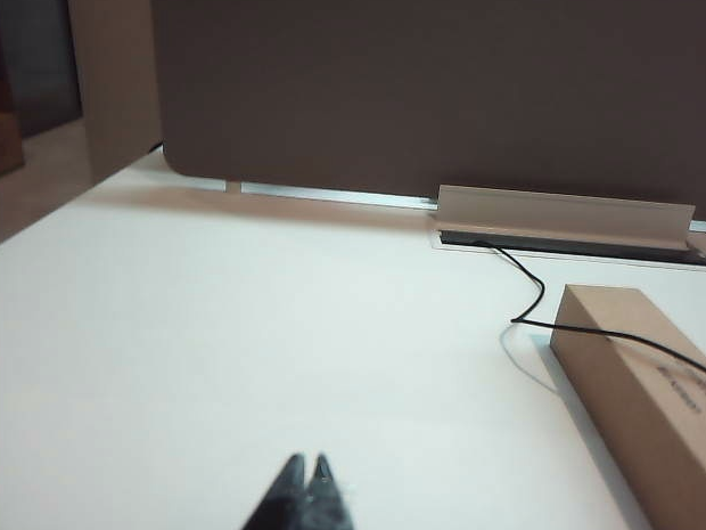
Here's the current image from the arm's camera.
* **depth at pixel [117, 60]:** 206.8 cm
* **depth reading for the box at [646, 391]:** 32.5 cm
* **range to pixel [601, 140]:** 75.2 cm
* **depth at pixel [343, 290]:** 55.4 cm
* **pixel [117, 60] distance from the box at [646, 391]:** 224.9 cm
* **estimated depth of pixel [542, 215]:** 77.4 cm
